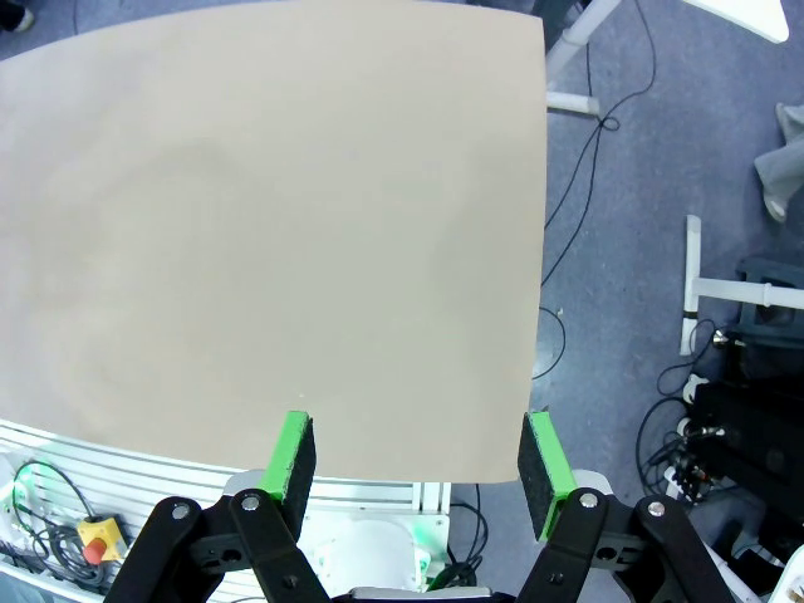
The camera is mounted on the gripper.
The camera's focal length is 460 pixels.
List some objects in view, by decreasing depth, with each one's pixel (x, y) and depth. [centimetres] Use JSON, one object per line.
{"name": "black cable", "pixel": [608, 123], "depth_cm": 136.3}
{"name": "black cable", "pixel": [60, 540], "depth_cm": 66.7}

